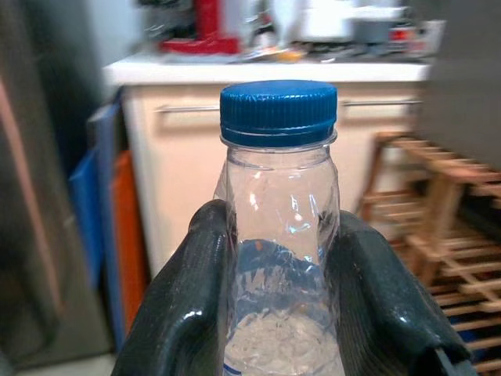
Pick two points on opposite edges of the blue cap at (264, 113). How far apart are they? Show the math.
True size ≈ 2.8 cm
Endpoints: (220, 113), (337, 113)
Size in pixels = 337 - 220 = 117 px
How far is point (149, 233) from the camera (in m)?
0.817
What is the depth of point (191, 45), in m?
0.921
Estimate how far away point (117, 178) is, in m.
0.670
